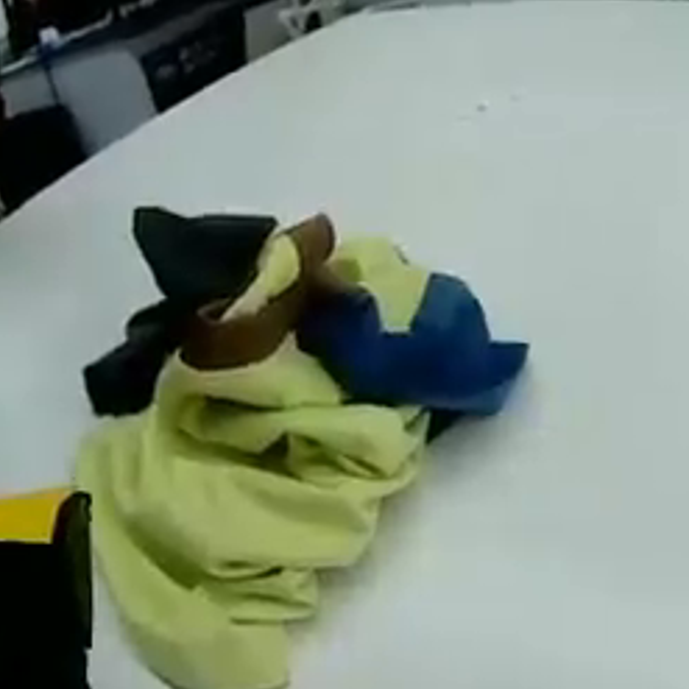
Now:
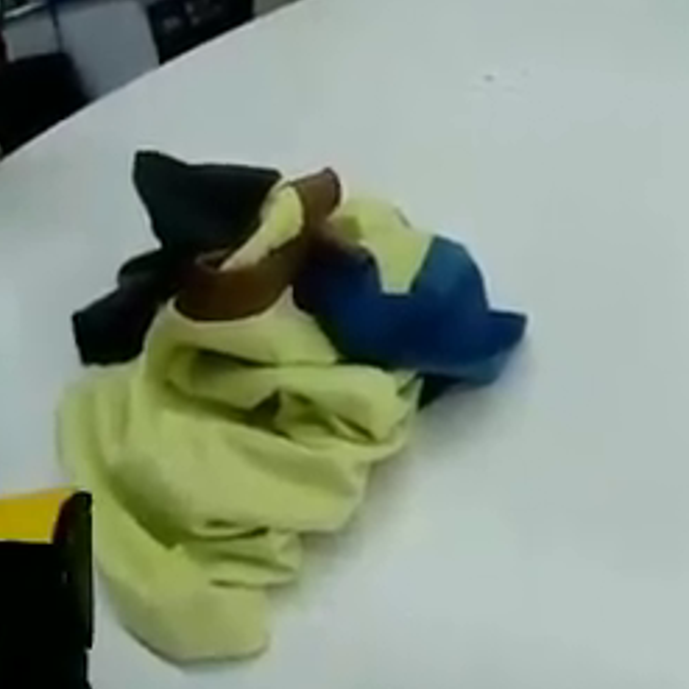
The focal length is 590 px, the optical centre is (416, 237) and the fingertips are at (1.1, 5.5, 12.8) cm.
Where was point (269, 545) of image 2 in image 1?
[285, 583]
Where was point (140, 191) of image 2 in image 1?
[141, 245]
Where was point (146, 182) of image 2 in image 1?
[146, 237]
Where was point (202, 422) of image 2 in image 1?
[213, 467]
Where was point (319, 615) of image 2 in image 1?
[338, 647]
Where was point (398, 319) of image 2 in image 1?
[400, 357]
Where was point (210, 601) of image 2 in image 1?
[231, 638]
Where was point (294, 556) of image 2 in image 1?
[311, 592]
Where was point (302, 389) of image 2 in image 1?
[309, 430]
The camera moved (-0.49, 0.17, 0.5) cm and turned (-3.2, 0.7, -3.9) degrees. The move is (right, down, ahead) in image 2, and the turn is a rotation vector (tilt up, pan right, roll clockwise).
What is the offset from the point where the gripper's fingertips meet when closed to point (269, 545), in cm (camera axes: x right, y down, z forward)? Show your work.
In image 1: (285, 583)
Lens distortion: too large to triangulate
Depth by eye: about 16.4 cm
Right of the camera: about -4.6 cm
Down from the camera: about 9.7 cm
From the fingertips = (right, down, depth) - fingertips = (-4.6, 9.7, 16.4) - (1.1, 5.5, 12.8) = (-5.7, 4.2, 3.6) cm
Between the fingers? no
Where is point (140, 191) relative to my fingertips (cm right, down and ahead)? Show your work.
In image 1: (141, 245)
Lens distortion: too large to triangulate
Depth by eye: about 23.4 cm
Right of the camera: about -11.9 cm
Down from the camera: about -2.0 cm
From the fingertips = (right, down, depth) - fingertips = (-11.9, -2.0, 23.4) - (1.1, 5.5, 12.8) = (-13.0, -7.5, 10.6) cm
Between the fingers? no
